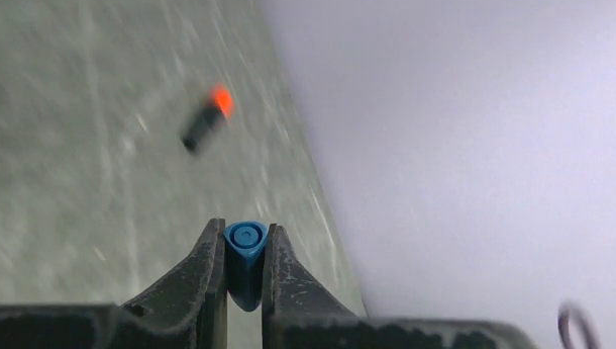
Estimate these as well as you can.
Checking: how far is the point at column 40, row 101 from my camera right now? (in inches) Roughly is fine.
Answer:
I'd say 13 inches.
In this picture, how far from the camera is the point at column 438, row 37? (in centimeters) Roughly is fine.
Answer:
I'd say 67 centimeters.
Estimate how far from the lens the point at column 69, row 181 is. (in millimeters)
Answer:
It's about 336 millimeters away.
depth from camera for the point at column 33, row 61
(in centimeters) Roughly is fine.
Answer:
It's about 34 centimeters away.
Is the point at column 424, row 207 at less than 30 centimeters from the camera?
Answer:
No.
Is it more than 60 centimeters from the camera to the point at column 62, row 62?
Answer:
No.
